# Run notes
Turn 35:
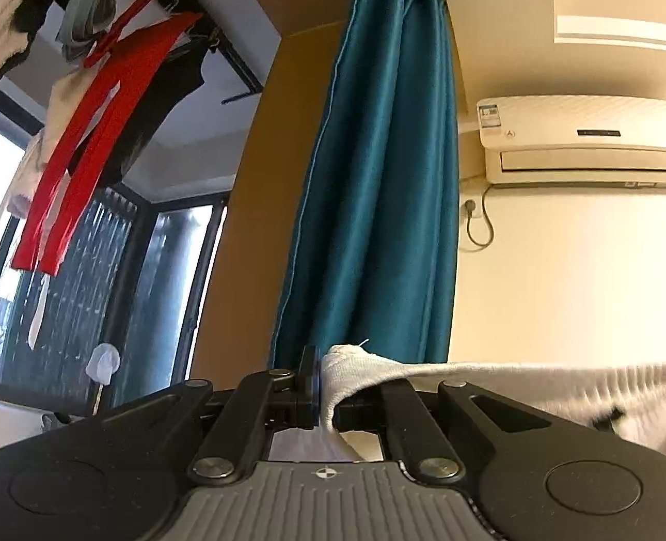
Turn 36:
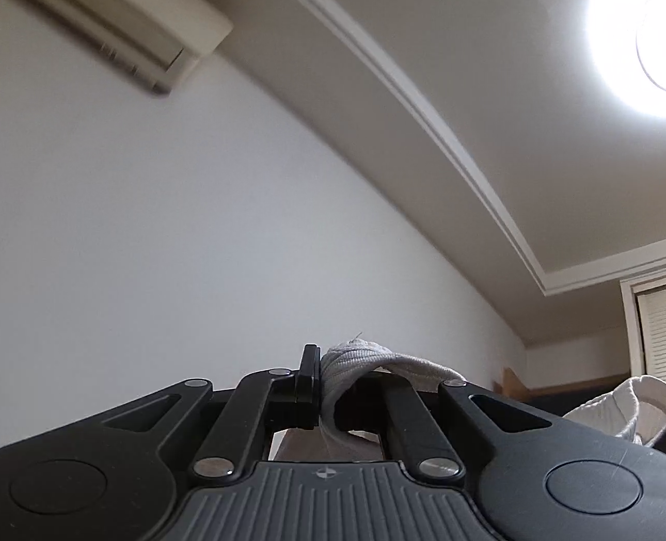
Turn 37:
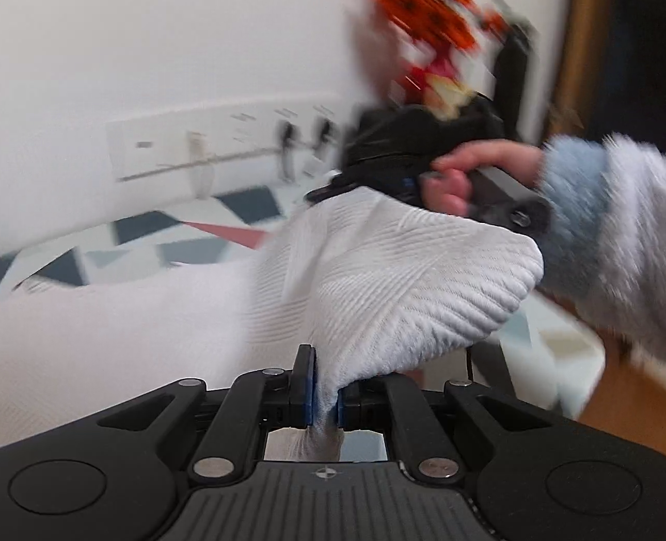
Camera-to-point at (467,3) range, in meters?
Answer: 0.568
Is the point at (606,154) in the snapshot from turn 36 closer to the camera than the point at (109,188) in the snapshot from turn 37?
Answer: nope
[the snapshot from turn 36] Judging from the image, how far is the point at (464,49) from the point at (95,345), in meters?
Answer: 1.439
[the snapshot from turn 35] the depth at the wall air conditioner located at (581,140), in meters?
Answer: 0.986
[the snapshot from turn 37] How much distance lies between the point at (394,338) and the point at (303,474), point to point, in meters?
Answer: 0.059
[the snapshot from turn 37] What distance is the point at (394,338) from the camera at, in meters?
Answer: 0.112
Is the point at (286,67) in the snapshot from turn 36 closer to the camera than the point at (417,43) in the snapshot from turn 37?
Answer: nope
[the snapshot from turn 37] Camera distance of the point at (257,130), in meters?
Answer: 0.633
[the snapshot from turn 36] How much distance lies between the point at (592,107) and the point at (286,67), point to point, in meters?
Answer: 1.208
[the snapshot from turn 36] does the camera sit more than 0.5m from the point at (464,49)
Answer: yep
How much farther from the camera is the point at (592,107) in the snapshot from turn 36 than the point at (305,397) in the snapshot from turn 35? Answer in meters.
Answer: 1.078
